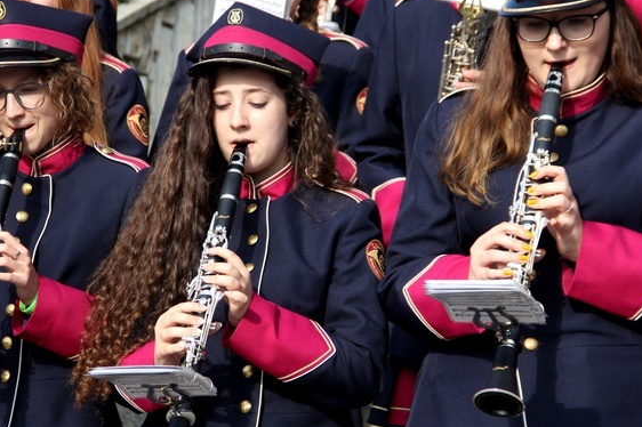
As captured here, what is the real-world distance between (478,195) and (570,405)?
824 mm

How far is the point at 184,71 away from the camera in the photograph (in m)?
14.0

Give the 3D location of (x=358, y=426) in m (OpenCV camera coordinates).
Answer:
(0.13, 0.74, 10.88)

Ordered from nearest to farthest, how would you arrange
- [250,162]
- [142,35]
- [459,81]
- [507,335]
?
[507,335] < [250,162] < [459,81] < [142,35]

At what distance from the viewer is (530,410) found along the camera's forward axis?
9.15 m

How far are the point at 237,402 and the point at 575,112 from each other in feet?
4.62

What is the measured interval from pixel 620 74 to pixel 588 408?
113 cm

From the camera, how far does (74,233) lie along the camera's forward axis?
430 inches

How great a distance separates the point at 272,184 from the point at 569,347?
65.5 inches

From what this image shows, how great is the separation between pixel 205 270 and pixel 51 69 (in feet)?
6.74

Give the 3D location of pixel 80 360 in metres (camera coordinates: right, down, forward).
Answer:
(-0.80, 0.49, 10.31)

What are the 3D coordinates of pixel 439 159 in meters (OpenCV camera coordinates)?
(0.37, -0.17, 9.83)

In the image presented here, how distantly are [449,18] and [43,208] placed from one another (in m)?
3.21

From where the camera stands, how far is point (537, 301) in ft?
28.0

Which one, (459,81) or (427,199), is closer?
(427,199)

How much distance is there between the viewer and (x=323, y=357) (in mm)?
9595

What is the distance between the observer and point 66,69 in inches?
448

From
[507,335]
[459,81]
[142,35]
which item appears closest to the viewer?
[507,335]

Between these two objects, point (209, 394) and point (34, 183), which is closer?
point (209, 394)

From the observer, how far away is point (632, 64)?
9.58m

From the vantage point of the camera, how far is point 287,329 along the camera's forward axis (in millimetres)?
9610

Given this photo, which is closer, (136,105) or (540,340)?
(540,340)

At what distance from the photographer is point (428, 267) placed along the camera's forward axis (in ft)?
31.3
